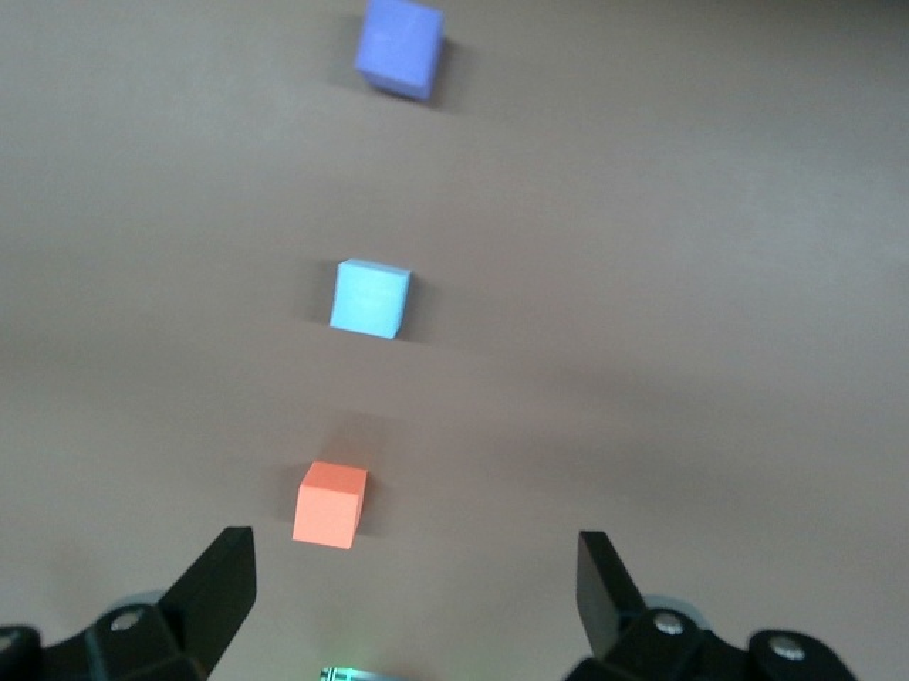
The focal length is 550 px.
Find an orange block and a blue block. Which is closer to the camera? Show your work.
Orange block: pixel (328, 504), depth ≈ 55.6 cm
Blue block: pixel (371, 298), depth ≈ 50.5 cm
Depths: 50.5 < 55.6
Closer to the camera: blue block
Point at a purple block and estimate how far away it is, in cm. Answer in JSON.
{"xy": [399, 46], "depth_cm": 45.5}
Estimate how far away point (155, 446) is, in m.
0.60
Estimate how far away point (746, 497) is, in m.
0.62
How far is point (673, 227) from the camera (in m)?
0.55
